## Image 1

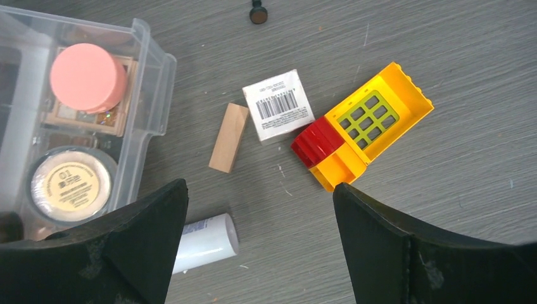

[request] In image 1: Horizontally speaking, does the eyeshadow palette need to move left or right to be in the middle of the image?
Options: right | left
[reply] right
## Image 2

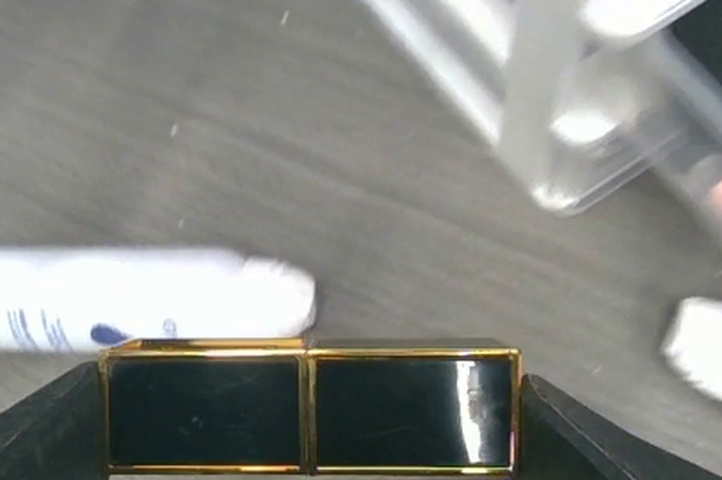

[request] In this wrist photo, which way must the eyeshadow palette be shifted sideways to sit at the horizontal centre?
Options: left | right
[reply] right
